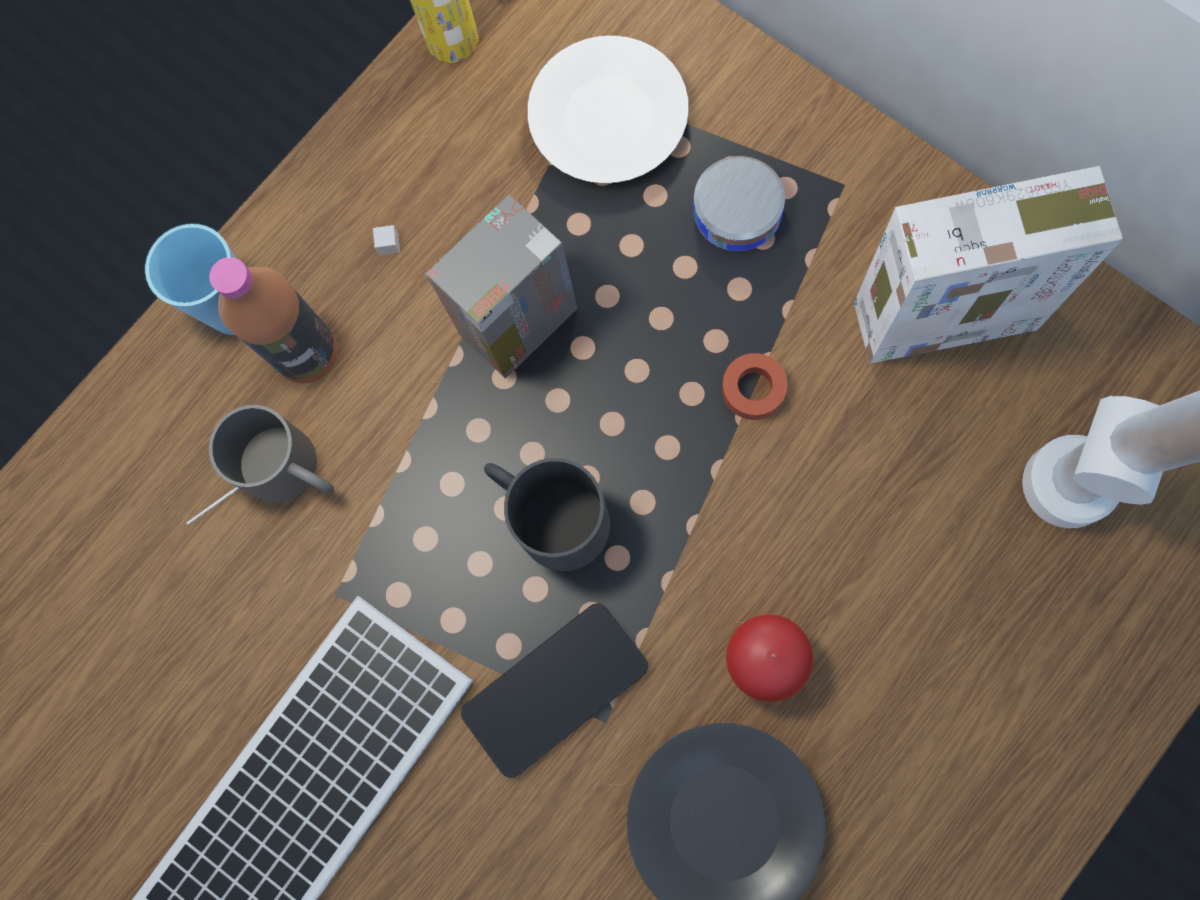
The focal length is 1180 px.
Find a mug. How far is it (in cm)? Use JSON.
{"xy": [554, 512], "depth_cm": 108.1}
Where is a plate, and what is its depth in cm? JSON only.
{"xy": [725, 817], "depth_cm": 101.3}
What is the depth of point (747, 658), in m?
0.983
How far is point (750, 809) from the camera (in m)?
1.014
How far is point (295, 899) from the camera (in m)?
1.010
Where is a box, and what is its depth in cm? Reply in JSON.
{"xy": [983, 263], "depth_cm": 88.7}
